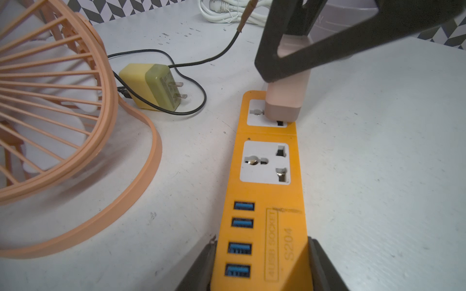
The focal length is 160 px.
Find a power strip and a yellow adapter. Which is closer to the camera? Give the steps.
Power strip: pixel (262, 251), depth ≈ 8.8 cm
Yellow adapter: pixel (149, 79), depth ≈ 17.3 cm
Comparison: 8.8 < 17.3
Closer to the camera: power strip
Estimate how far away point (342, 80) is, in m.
0.234
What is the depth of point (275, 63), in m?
0.092
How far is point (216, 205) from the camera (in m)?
0.135
